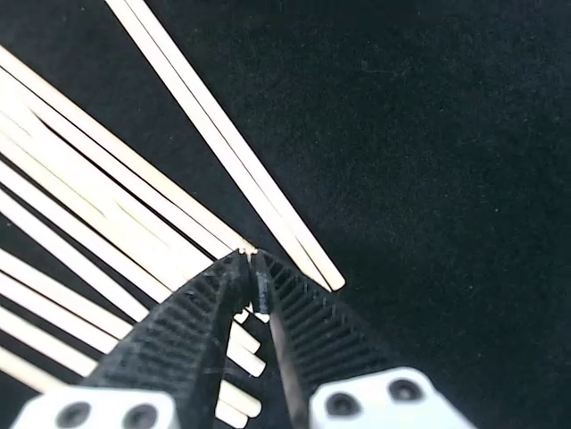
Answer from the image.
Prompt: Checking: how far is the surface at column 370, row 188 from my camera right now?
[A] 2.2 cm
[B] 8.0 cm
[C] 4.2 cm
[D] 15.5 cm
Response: [D]

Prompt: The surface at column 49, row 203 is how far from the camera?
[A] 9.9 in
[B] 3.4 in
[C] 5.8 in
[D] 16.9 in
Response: [C]

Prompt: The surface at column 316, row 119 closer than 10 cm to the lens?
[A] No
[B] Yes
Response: [A]

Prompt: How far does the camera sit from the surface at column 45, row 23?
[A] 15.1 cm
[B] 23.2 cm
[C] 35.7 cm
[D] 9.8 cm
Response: [A]

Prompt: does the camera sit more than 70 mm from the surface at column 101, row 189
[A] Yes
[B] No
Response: [A]

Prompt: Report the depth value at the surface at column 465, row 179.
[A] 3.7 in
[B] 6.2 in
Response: [B]

